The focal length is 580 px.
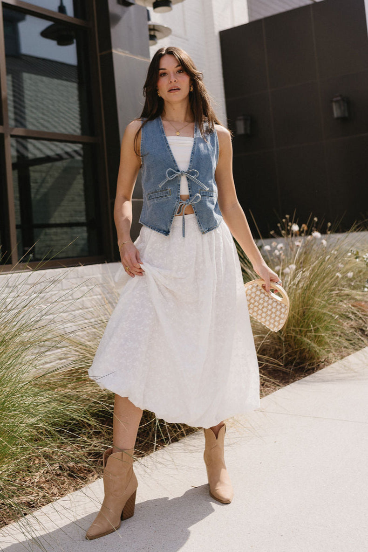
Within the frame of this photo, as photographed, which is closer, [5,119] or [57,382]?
[57,382]

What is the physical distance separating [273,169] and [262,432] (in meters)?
7.24

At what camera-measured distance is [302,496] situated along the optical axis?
2.19 meters

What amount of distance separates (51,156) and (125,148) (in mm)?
2977

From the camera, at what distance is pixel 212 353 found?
2.21 m

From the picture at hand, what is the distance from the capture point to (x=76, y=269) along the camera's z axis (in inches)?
178

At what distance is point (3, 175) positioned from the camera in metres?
4.38

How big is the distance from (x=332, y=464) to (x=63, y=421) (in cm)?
126

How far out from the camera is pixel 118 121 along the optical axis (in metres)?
4.85

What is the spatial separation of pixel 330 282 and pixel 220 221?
2.52 m

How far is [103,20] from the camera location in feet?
16.1

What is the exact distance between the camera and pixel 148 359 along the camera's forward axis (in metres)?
2.09

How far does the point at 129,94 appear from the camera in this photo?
16.2 ft

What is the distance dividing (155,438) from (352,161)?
7195 millimetres

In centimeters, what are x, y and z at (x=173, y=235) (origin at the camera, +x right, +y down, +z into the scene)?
(-4, -15, 221)

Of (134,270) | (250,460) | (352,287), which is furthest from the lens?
(352,287)

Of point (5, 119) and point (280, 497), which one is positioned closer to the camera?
point (280, 497)

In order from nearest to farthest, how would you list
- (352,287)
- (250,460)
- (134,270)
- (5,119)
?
(134,270) < (250,460) < (5,119) < (352,287)

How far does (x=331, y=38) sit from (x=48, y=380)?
817 centimetres

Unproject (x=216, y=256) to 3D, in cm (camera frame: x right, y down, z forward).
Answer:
(13, -8, 226)

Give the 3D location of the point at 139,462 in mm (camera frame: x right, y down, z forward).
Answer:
(-205, 868, 2686)

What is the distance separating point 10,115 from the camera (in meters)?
4.91

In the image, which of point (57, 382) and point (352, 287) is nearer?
point (57, 382)
